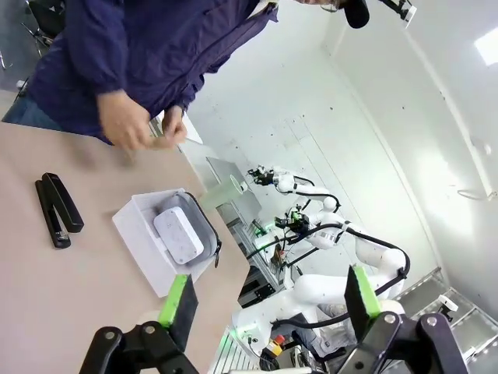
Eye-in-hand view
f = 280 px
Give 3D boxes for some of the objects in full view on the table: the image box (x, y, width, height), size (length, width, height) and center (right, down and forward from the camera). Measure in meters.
black stapler: [35, 173, 49, 76], [0.119, 0.018, 0.059], [-0.295, 0.030, 0.361] m

